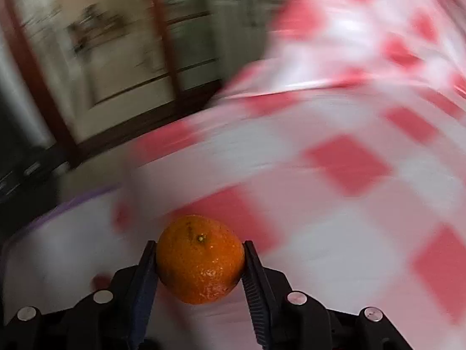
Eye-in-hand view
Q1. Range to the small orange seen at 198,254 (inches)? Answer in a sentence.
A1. From the lens, the small orange seen at 198,254 is about 3.9 in away.

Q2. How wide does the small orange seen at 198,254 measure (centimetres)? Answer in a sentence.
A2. The span of the small orange seen at 198,254 from edge to edge is 3.8 cm.

